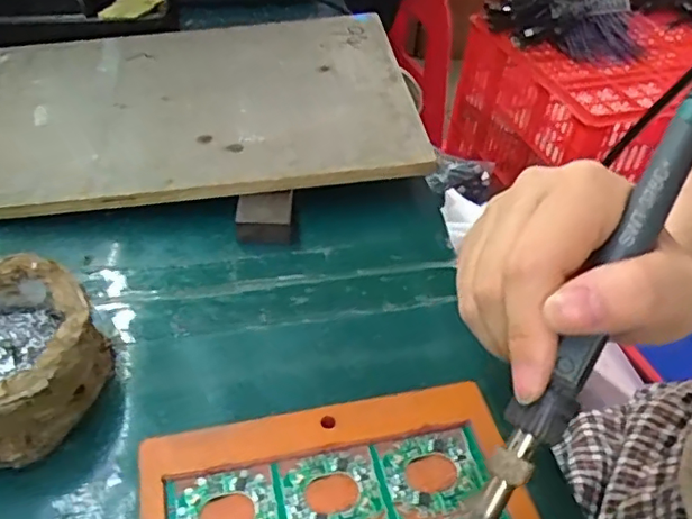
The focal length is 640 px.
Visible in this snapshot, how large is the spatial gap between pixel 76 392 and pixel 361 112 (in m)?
0.24

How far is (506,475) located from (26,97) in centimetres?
38.3

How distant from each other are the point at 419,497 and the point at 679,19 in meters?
1.38

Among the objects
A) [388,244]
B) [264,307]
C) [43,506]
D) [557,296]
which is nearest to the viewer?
[557,296]

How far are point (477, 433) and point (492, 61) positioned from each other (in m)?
1.22

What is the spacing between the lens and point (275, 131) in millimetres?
391

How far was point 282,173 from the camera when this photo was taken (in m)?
0.36

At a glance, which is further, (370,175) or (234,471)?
(370,175)

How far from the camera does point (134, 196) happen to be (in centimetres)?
34.6

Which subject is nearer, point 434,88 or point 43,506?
point 43,506

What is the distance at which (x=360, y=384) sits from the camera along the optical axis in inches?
11.43

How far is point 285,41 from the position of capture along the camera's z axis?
47.5 cm

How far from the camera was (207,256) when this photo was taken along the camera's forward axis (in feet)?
1.12

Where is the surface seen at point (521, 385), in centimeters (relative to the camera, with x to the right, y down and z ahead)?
(5.4, 3.9, 19.8)

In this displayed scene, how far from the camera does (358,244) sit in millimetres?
353

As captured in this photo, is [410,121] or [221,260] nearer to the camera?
[221,260]

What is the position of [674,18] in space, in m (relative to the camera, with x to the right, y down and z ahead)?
(0.665, -0.488, 1.326)

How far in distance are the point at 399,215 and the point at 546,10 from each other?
104.4 cm

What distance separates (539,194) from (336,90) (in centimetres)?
23.8

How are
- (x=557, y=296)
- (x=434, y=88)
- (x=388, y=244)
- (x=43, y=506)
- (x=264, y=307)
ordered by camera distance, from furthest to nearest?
(x=434, y=88), (x=388, y=244), (x=264, y=307), (x=43, y=506), (x=557, y=296)

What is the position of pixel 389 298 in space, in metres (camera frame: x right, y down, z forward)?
(0.022, 0.020, 0.325)

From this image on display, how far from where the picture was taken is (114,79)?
1.454 ft

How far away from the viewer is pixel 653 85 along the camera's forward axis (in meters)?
1.19
